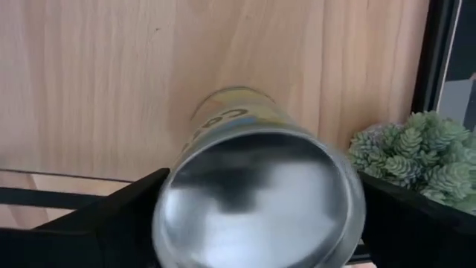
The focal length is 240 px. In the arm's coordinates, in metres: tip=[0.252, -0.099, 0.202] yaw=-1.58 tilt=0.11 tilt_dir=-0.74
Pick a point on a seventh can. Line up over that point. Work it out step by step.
Seventh can: pixel (256, 196)
Where the gripper would land: (259, 176)
Offset right in the image ~ -0.005 m
Offset up in the image ~ 0.003 m
Image right, in the arm's axes = (cos(yaw), sin(yaw)) = (cos(-1.58), sin(-1.58)) = (-0.009, -1.000)
Image up, in the arm's axes = (-sin(yaw), cos(yaw)) = (1.000, -0.009)
Move = offset right * image right + offset up * image up = -0.005 * (-0.009, -1.000) + 0.003 * (1.000, -0.009) = (0.003, 0.005) m
Goal = tip + move = (0.252, -0.099) + (0.003, 0.005) = (0.255, -0.094) m
Length of the move = sqrt(0.003**2 + 0.005**2) = 0.006 m
Lined up before moving (within 0.02 m)? 0.006 < 0.02, so yes
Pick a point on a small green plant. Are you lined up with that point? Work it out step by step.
Small green plant: pixel (405, 152)
Where the gripper would land: (259, 176)
Offset right in the image ~ 0.173 m
Offset up in the image ~ -0.035 m, ignoring height (the point only appears above the landing spot because of the viewpoint)
Image right, in the arm's axes = (cos(yaw), sin(yaw)) = (cos(-1.58), sin(-1.58)) = (-0.009, -1.000)
Image up, in the arm's axes = (-sin(yaw), cos(yaw)) = (1.000, -0.009)
Move = offset right * image right + offset up * image up = 0.173 * (-0.009, -1.000) + (-0.035) * (1.000, -0.009) = (-0.037, -0.173) m
Goal = tip + move = (0.252, -0.099) + (-0.037, -0.173) = (0.215, -0.272) m
Length of the move = sqrt((-0.037)**2 + (-0.173)**2) = 0.177 m
Lined up (within 0.02 m)? 0.177 >= 0.02, so no
